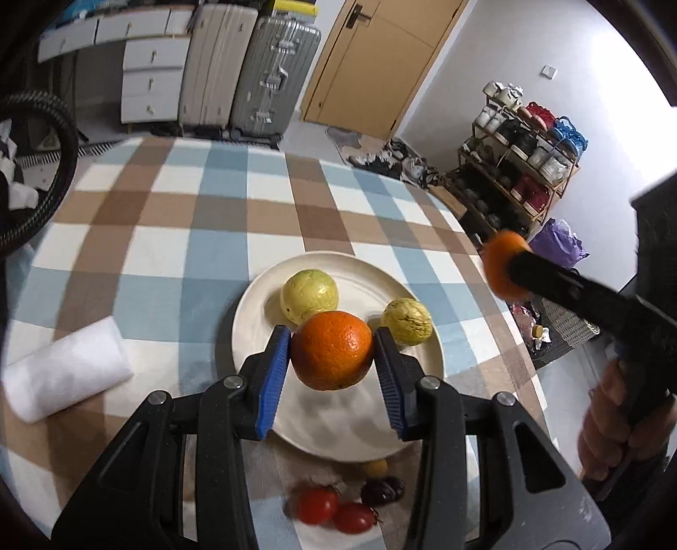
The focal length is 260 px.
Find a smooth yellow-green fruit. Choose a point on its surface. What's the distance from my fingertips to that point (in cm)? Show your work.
Where the fingertips would meet: pixel (331, 333), depth ≈ 13.1 cm
Smooth yellow-green fruit: pixel (311, 292), depth ≈ 20.7 cm
Ahead = object depth - fingertip depth = 20.7 - 13.1 = 7.6 cm
Right of the fingertips ≈ -1.6 cm
Down from the fingertips ≈ -1.3 cm
Total distance = √(ahead² + right² + down²) = √(7.6² + (-1.6)² + (-1.3)²) = 7.9 cm
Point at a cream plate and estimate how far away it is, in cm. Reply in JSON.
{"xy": [344, 424], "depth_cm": 18.5}
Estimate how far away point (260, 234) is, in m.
0.290
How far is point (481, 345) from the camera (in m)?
0.309
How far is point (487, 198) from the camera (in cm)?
136.1
